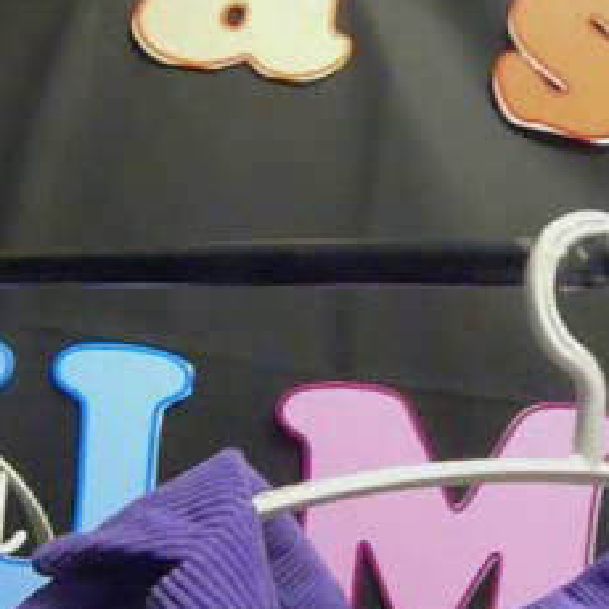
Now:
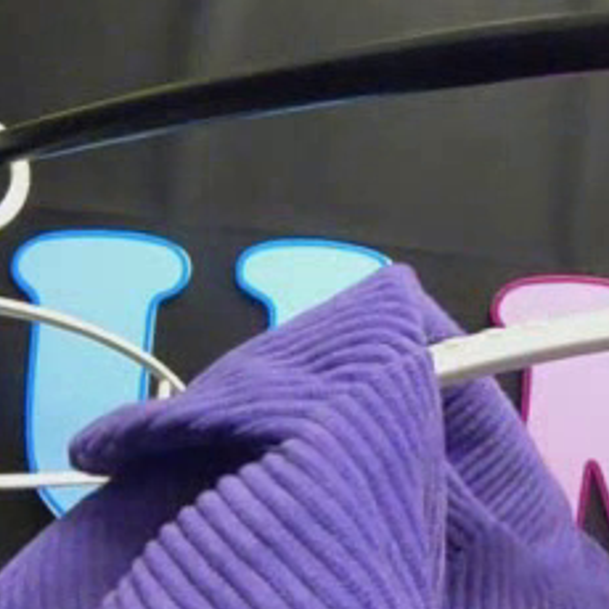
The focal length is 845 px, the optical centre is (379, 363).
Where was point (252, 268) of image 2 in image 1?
[67, 367]
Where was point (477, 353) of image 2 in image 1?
[281, 499]
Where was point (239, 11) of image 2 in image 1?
[70, 120]
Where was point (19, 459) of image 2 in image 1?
out of view
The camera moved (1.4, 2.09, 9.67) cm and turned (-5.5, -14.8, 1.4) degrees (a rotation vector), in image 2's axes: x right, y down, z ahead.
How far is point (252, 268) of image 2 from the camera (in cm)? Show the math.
Same point in image 1: (67, 367)
Lens distortion: too large to triangulate
Estimated depth ≈ 68.6 cm
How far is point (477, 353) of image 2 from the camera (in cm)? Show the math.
Same point in image 1: (281, 499)
Lens distortion: too large to triangulate
Estimated depth ≈ 12.1 cm
